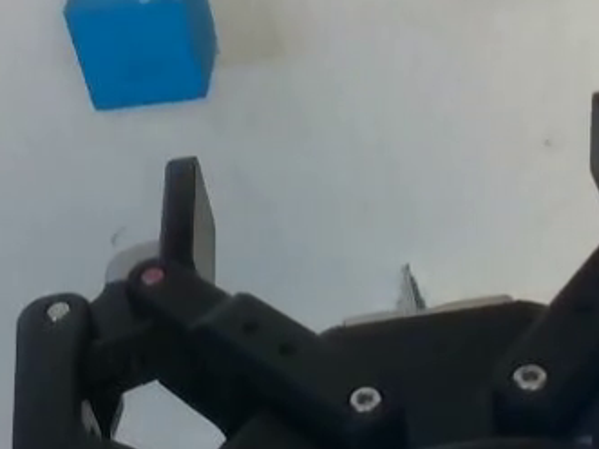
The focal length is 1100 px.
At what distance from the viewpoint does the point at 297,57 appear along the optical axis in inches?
20.25

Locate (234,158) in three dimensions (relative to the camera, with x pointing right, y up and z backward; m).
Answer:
(-0.033, 0.033, -0.552)

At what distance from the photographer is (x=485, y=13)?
1.629 ft

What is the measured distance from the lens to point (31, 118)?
543 millimetres

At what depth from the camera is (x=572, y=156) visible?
21.31 inches

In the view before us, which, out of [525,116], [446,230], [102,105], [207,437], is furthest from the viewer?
[207,437]

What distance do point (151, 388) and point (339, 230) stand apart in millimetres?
171

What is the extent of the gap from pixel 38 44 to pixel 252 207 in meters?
0.134

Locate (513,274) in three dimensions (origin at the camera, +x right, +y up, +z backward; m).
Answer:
(0.114, -0.027, -0.590)

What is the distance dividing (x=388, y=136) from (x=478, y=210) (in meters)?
0.065

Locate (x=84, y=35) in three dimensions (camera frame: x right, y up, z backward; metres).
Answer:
(-0.088, 0.077, -0.455)

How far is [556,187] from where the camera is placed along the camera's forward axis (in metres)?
0.553

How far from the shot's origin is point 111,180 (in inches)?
22.19

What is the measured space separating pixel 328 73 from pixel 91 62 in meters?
0.115

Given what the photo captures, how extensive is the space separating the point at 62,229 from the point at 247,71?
0.466 feet

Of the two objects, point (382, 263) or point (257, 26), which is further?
point (382, 263)

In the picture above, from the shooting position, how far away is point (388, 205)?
1.856 ft

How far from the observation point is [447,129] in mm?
535

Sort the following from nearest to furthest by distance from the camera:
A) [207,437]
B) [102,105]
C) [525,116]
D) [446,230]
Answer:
1. [102,105]
2. [525,116]
3. [446,230]
4. [207,437]

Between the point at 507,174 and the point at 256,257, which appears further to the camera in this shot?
the point at 256,257

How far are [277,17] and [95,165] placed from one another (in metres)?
0.126

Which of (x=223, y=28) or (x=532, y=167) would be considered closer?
(x=223, y=28)

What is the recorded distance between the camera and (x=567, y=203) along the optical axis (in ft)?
1.835
